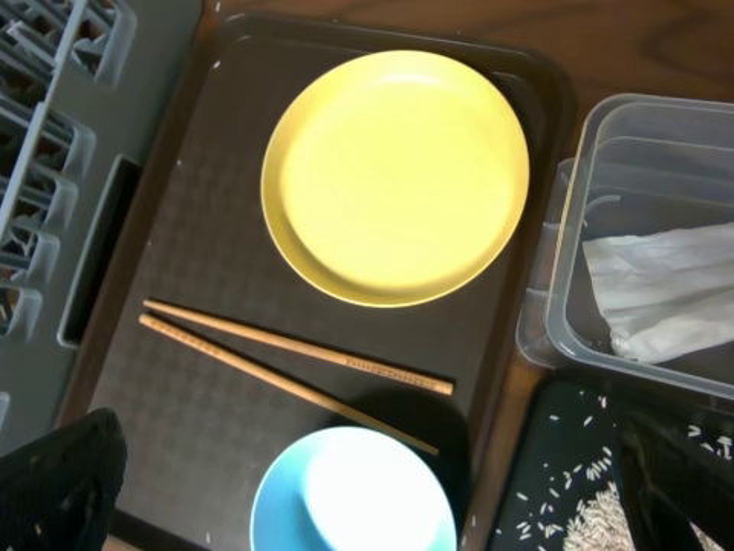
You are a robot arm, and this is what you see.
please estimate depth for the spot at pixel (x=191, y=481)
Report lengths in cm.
approx. 35.3cm
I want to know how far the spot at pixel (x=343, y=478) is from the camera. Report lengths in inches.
approx. 12.7in
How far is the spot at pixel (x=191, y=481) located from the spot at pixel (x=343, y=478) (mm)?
approx. 115mm
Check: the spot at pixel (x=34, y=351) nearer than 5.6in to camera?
no
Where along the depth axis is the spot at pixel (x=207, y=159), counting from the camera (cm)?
approx. 39.6cm
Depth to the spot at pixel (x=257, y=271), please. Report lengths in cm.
approx. 37.1cm
